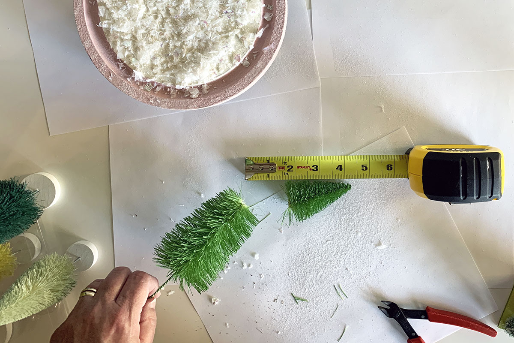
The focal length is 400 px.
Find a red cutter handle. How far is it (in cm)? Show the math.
Location: (458, 321)
Opposite edges: (426, 311), (497, 332)
Size in pixels = √((497 − 426)² + (332 − 311)²) = 74 px
Real size ≈ 7.6 cm
Distance from the camera = focal length × real size / size in pixels = 400 × 7.6 / 74 = 41.1 cm
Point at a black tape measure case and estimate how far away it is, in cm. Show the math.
Location: (457, 172)
Opposite edges: (408, 169), (503, 176)
Size in pixels = √((503 − 408)² + (176 − 169)²) = 95 px
Real size ≈ 8.8 cm
Distance from the camera = focal length × real size / size in pixels = 400 × 8.8 / 95 = 37.1 cm
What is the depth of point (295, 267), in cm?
42.7
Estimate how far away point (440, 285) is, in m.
0.424
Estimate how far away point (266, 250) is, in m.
0.428
